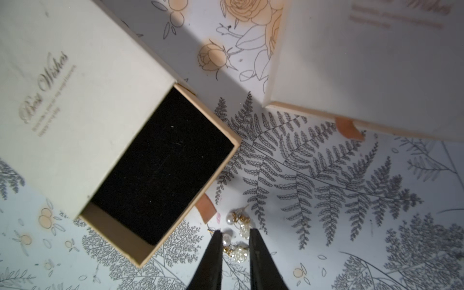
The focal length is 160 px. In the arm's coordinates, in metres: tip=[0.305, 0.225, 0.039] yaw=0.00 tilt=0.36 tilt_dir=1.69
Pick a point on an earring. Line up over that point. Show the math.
Earring: pixel (234, 218)
Where the gripper would land: (236, 215)
Gap right in the image ≈ -0.002 m
Gap up in the image ≈ -0.002 m
Image right, in the arm's axes = (cos(yaw), sin(yaw)) = (cos(0.00), sin(0.00)) = (1.000, 0.000)
Image up, in the arm's axes = (-sin(yaw), cos(yaw)) = (0.000, 1.000)
Move = gap right * image right + gap up * image up = -0.002 * (1.000, 0.000) + (-0.002) * (0.000, 1.000) = (-0.002, -0.002) m
Target = tip + move = (0.305, 0.225) + (-0.002, -0.002) = (0.303, 0.223) m
Length of the move = sqrt((-0.002)^2 + (-0.002)^2) = 0.003 m
Lined up to begin with (within 0.02 m)? 0.003 < 0.02, so yes
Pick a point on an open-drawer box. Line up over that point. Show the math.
Open-drawer box: pixel (112, 139)
Where the gripper would land: (236, 215)
Gap right in the image ≈ -0.062 m
Gap up in the image ≈ 0.055 m
Image right, in the arm's axes = (cos(yaw), sin(yaw)) = (cos(0.00), sin(0.00)) = (1.000, 0.000)
Image up, in the arm's axes = (-sin(yaw), cos(yaw)) = (0.000, 1.000)
Move = gap right * image right + gap up * image up = -0.062 * (1.000, 0.000) + 0.055 * (0.000, 1.000) = (-0.062, 0.055) m
Target = tip + move = (0.305, 0.225) + (-0.062, 0.055) = (0.243, 0.280) m
Length of the move = sqrt((-0.062)^2 + 0.055^2) = 0.083 m
Lined up to begin with (within 0.02 m)? 0.083 >= 0.02, so no
